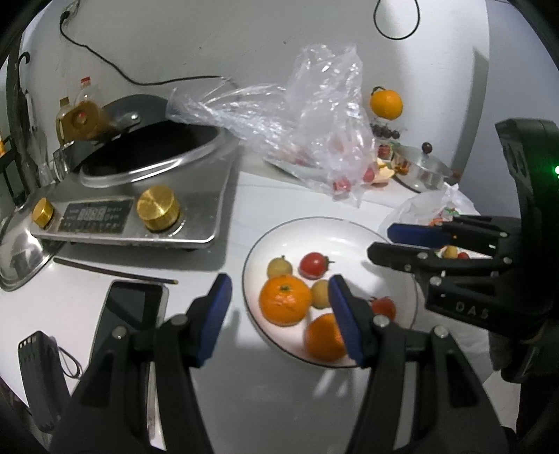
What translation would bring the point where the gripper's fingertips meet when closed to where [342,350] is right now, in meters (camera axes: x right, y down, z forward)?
(0.049, 0.059, 0.004)

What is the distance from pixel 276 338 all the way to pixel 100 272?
0.235m

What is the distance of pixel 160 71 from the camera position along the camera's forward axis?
406 millimetres

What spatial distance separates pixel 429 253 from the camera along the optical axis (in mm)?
113

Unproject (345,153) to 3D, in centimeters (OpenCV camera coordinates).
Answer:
(11.4, -12.1, 33.3)

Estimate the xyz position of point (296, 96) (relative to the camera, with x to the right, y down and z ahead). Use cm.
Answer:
(2.6, -18.1, 25.9)

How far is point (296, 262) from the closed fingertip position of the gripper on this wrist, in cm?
10.7

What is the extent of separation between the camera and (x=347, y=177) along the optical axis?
0.350 meters

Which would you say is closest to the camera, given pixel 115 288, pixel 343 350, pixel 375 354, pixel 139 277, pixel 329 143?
pixel 375 354

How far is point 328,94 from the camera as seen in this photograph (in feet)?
0.911

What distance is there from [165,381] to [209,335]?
0.033 m

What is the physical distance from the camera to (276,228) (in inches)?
9.49

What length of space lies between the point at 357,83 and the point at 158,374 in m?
0.445

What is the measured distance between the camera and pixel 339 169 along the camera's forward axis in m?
0.344

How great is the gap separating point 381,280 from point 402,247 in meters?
0.101

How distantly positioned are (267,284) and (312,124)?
25.1cm

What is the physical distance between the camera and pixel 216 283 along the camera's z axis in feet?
0.346

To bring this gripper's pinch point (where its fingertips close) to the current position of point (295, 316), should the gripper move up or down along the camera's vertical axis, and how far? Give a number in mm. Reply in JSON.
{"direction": "down", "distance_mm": 38}

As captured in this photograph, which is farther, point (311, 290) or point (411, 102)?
point (411, 102)

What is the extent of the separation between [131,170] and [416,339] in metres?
0.305

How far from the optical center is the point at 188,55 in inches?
15.68

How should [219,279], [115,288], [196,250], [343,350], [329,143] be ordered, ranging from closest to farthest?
[219,279], [343,350], [115,288], [196,250], [329,143]

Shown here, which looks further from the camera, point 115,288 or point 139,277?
point 139,277

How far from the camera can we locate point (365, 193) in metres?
0.383

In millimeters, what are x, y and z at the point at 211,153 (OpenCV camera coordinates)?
(-93, -102, 277)

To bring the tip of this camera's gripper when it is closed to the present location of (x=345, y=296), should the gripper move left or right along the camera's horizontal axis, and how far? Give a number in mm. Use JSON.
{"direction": "right", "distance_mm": 33}

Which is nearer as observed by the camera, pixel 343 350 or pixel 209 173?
pixel 343 350
